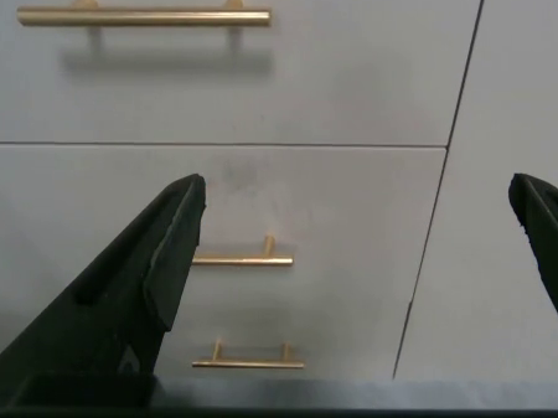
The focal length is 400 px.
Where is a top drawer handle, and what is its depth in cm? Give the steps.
Location: (82, 14)
Opposite edges: (17, 11), (270, 11)
Size in pixels = 270 - 17 = 253 px
Physical size: about 14.4 cm
Depth = focal length * physical size / size in pixels = 400 * 14.4 / 253 = 22.8 cm
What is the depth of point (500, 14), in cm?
25.6
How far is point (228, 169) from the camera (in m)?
0.343
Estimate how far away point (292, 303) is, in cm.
49.0
